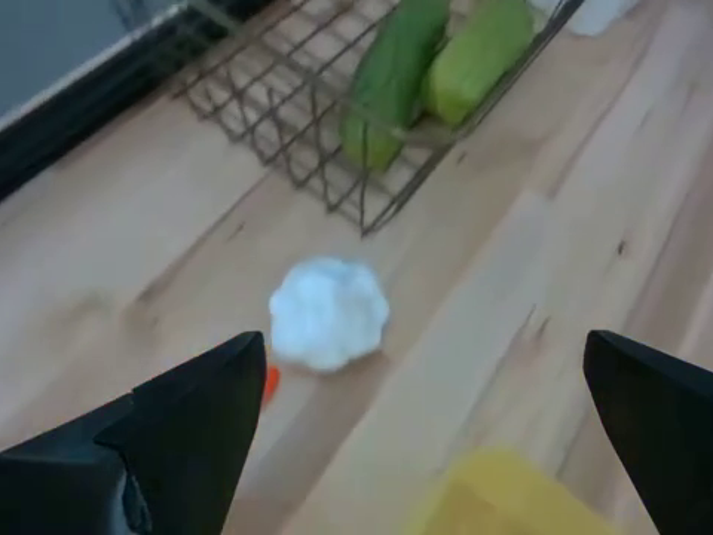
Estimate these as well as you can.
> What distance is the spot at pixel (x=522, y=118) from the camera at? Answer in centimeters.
33.9
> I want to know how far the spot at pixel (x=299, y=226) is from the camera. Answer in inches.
11.2
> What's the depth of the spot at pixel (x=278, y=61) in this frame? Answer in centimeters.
33.7
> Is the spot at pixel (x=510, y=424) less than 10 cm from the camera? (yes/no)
No
